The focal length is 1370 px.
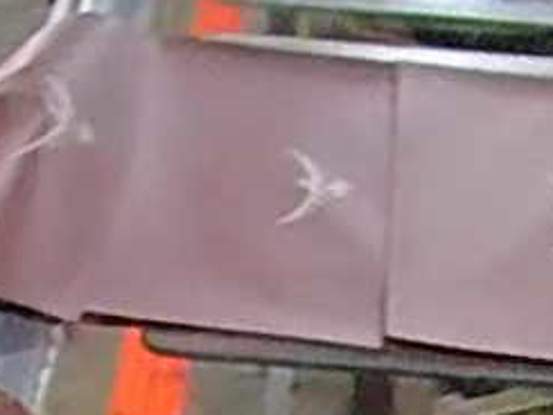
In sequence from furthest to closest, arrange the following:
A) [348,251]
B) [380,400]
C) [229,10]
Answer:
[229,10] > [348,251] > [380,400]

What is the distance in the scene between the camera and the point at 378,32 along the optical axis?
1180 millimetres

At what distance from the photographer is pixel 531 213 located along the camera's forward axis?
3.297 feet

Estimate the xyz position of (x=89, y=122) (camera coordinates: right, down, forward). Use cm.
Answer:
(-13.4, -6.1, 98.1)

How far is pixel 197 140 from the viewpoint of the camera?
100.8 centimetres

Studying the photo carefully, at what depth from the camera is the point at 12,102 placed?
999mm

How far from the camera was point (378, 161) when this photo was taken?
1.042 meters

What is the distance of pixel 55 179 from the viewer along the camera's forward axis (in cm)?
96.5

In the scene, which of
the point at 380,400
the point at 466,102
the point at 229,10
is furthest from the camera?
the point at 229,10

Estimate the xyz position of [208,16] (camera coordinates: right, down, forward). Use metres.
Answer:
(-0.063, -0.177, 1.267)

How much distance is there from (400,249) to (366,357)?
11.6 centimetres

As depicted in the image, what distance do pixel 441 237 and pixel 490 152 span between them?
118mm

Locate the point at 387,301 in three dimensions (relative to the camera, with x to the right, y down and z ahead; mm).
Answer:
(72, 61, 890)

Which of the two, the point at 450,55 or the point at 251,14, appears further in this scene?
the point at 251,14

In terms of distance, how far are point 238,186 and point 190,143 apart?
4.7cm

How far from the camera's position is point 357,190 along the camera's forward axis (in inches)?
40.13

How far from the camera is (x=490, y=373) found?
870 mm

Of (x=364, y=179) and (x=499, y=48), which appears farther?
(x=499, y=48)

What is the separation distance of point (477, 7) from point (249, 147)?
33.5 cm

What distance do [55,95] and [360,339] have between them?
291 millimetres

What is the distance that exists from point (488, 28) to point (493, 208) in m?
0.265

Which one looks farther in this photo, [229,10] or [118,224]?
[229,10]

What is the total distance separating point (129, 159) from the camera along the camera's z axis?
97.3 cm
